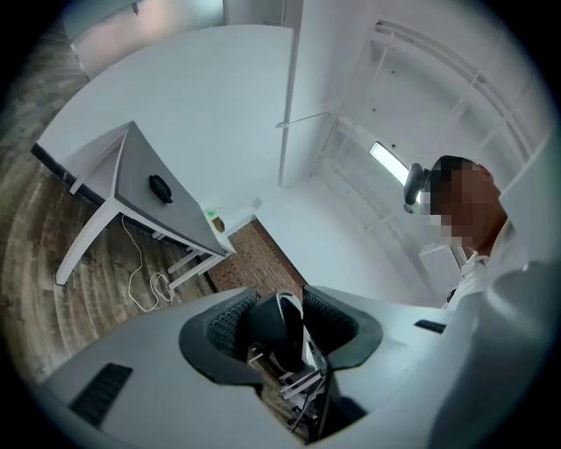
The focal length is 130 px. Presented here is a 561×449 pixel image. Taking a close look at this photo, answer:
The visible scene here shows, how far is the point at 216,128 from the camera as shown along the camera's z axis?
84.8cm

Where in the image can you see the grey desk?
[123,188]

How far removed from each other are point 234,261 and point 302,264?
3.541 feet

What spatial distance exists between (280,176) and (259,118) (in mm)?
1022

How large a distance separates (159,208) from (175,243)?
1453 mm

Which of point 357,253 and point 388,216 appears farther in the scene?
point 357,253

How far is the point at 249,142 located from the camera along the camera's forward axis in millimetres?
1168

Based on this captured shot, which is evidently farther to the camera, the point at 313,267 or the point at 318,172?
the point at 318,172

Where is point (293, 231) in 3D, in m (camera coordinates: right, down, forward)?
(0.210, 0.147, 2.102)

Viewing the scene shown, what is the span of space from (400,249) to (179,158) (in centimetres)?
317.0

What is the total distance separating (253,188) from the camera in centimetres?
185.9

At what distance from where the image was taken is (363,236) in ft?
6.999

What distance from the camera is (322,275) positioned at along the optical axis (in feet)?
6.230

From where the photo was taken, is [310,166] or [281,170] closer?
[281,170]

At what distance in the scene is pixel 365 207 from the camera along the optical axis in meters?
1.987

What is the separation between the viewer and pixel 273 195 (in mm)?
2304

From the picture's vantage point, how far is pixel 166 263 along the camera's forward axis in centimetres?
112.1

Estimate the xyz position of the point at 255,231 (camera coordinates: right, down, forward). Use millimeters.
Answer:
(-419, 156, 2219)
